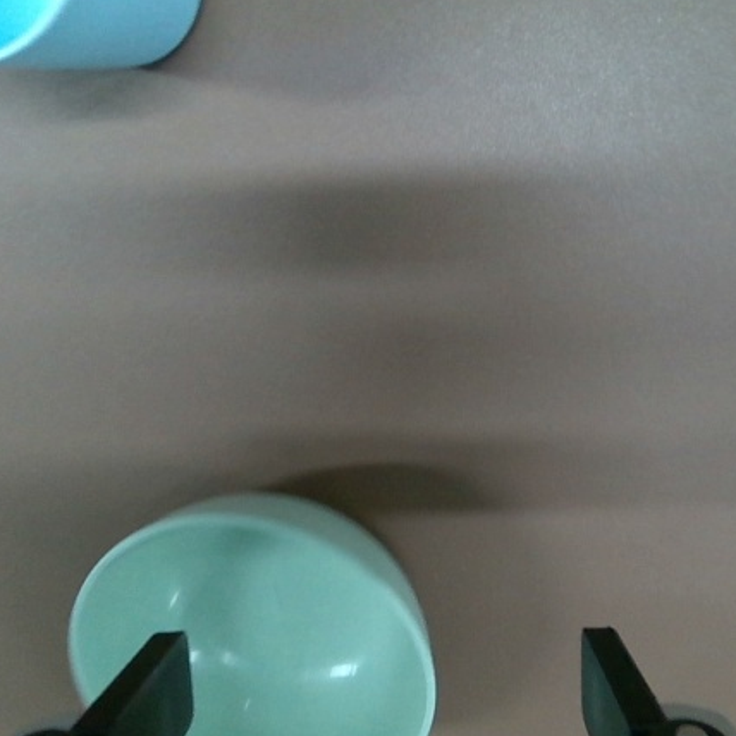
- Is the green bowl at pixel x=296, y=609 found on the right side of the jaws from the camera's view?
= No
- How far is the green bowl at pixel x=296, y=609 beyond where the jaws currently end, along the gripper axis? Give it in cm. Roughly is fine. Number only.
= 11
